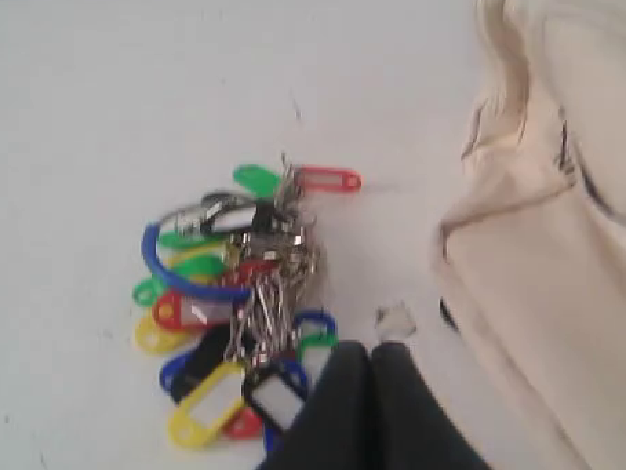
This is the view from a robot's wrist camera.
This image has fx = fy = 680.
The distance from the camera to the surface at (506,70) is 390 mm.
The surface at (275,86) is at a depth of 521 mm.
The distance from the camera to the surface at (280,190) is 400 mm.
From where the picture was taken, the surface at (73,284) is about 367 mm away.
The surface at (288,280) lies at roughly 341 mm from the camera.
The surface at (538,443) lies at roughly 282 mm from the camera.
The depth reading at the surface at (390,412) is 91 mm.
